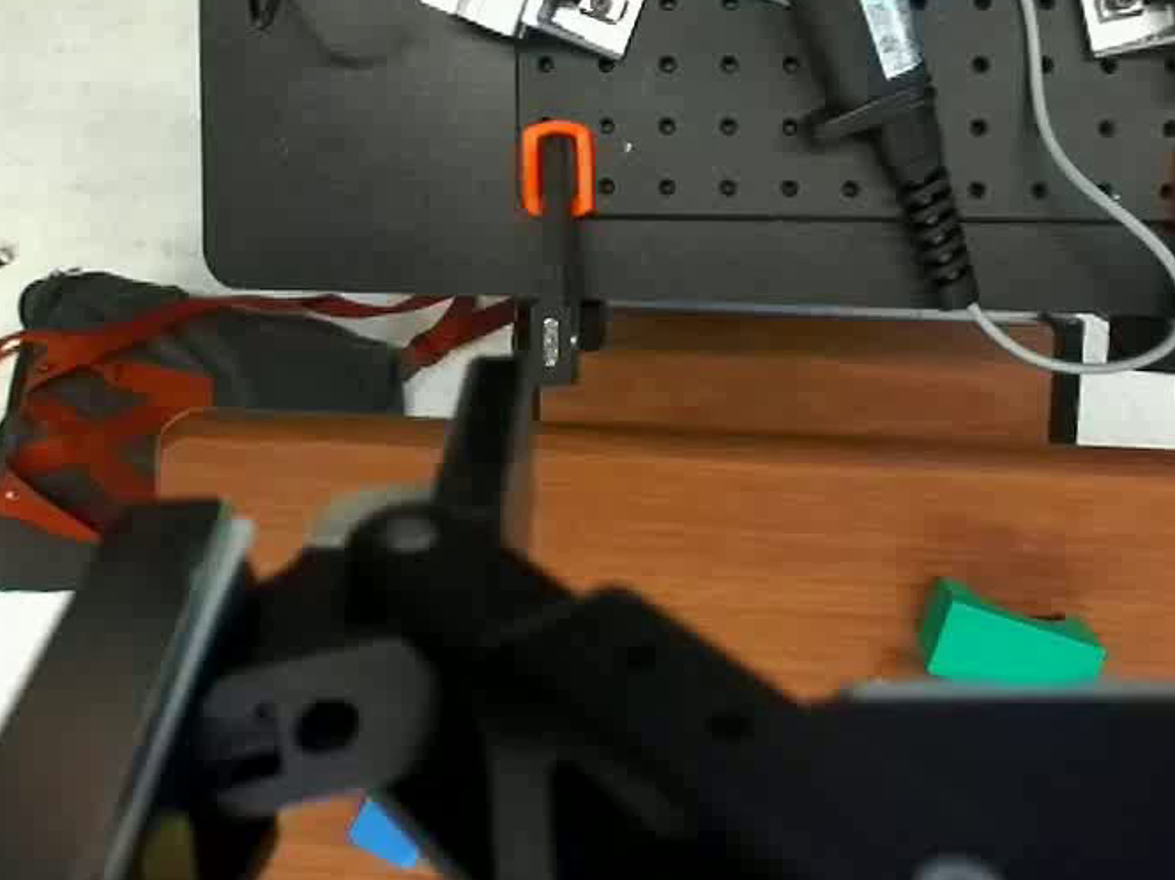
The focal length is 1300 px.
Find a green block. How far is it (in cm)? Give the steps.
Position in the image: (988, 645)
Edges: (920, 621), (1096, 676)
Apparent span = √((1096 - 920)² + (676 - 621)²) = 184 px
Real span ≈ 6.6 cm
Distance from the camera = focal length × real span / apparent span = 1300 × 6.6 / 184 = 46.6 cm
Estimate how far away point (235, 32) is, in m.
0.538
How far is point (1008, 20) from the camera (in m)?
0.501
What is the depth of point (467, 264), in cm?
54.3
